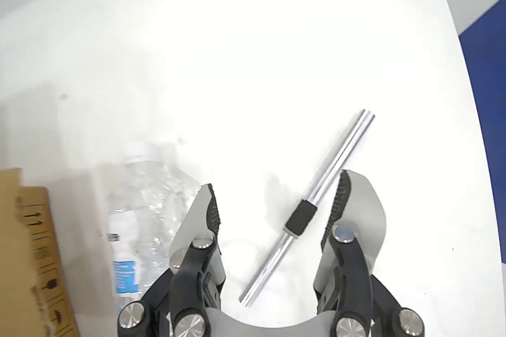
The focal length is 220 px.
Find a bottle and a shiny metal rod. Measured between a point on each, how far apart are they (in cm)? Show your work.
Bottle: at (149, 206), depth ≈ 19.2 cm
Shiny metal rod: at (355, 132), depth ≈ 21.2 cm
Gap in the image plane ≈ 20.0 cm
Depth gap = 21.2 − 19.2 = 2.0 cm
Straight-line distance = √(gap in the image plane² + depth gap²) = √(20.0² + 2.0²) = 20.1 cm
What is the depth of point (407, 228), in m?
0.21
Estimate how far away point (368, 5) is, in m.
0.21
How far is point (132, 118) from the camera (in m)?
0.24
